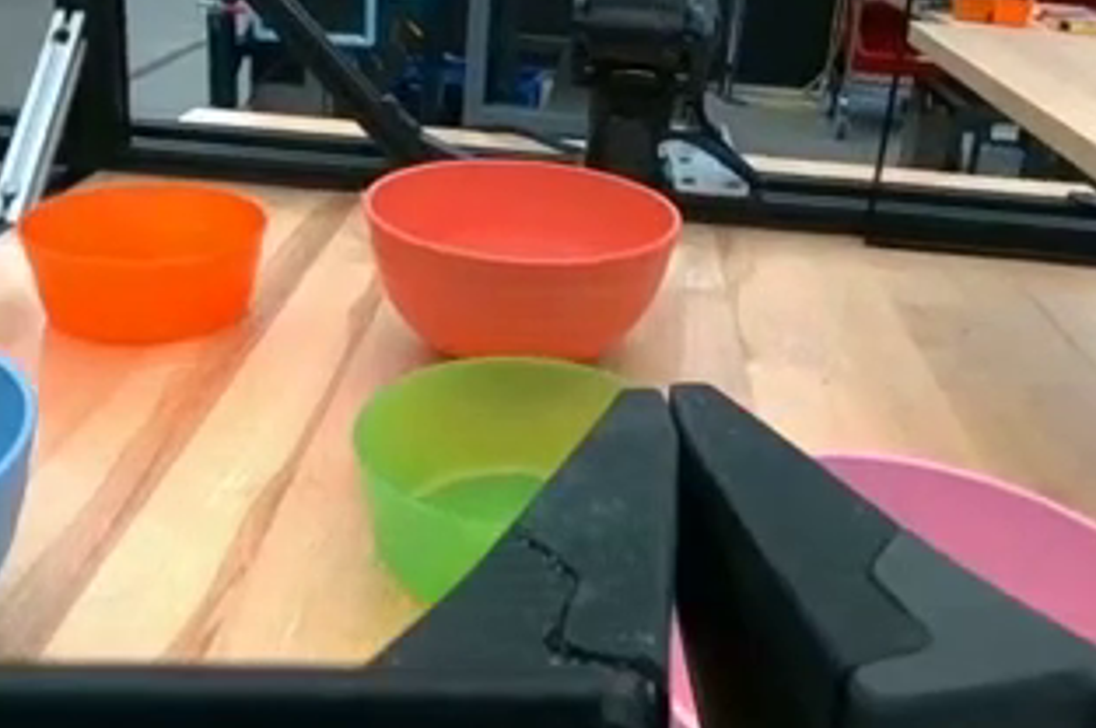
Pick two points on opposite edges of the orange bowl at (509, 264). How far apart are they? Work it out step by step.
True span ~ 12.6 cm
Edges: (374, 255), (668, 264)
Span in pixels = sqrt((668 - 374)**2 + (264 - 255)**2) = 294 px
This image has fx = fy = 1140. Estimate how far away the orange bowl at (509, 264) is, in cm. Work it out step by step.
Distance from the camera = focal length * true span / span in pixels = 1140 * 12.6 / 294 = 48.9 cm
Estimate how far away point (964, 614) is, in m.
0.063
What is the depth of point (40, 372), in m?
0.486
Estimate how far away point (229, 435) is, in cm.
44.7
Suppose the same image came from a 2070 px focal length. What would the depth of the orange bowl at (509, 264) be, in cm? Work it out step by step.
Distance from the camera = focal length * true span / span in pixels = 2070 * 12.6 / 294 = 88.7 cm
